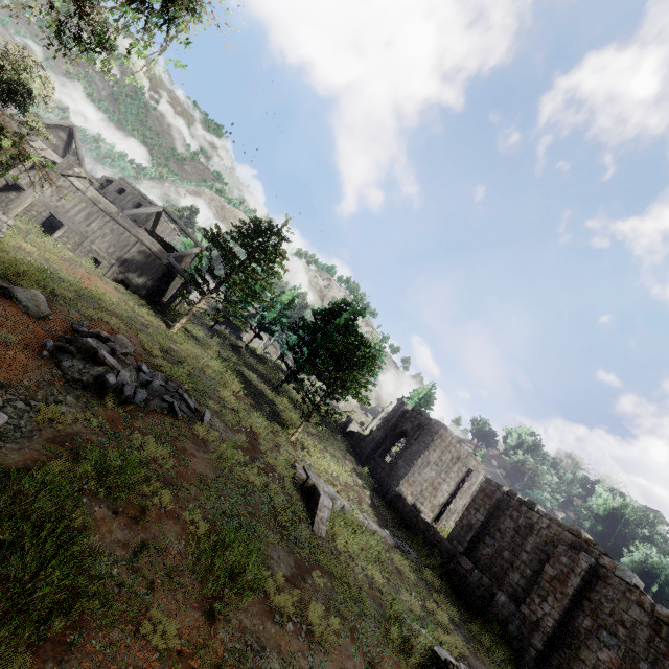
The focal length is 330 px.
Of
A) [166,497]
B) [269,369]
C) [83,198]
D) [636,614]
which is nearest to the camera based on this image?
[166,497]

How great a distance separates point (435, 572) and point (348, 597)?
30.4ft

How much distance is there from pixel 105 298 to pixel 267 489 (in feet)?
42.5

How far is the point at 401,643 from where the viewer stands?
9.51 meters

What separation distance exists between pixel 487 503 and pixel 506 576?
3.51 m

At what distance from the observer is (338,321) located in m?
27.6

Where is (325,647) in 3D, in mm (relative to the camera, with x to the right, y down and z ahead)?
(-210, 7389, 7895)

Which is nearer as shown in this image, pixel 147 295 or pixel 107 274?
pixel 107 274

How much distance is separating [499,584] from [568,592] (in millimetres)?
3188

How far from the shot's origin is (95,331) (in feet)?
40.0

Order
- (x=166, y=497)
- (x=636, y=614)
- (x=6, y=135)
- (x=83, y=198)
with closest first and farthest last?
1. (x=6, y=135)
2. (x=166, y=497)
3. (x=636, y=614)
4. (x=83, y=198)

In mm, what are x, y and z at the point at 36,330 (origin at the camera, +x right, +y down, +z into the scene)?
(-9166, -112, 10273)

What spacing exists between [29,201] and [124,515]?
13.9m

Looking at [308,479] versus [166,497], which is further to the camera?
[308,479]

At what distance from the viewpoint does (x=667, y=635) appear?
11.4 metres

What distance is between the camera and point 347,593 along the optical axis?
1028 centimetres

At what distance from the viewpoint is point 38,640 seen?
15.3 ft

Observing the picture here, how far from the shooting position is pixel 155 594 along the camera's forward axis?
6328 mm

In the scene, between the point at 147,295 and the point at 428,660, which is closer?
the point at 428,660

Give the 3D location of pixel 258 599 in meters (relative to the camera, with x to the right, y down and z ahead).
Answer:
(-1.81, 6.31, 7.97)

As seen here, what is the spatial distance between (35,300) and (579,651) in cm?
2328

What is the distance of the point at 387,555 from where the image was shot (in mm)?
14594

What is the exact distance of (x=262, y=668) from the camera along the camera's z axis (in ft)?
21.0
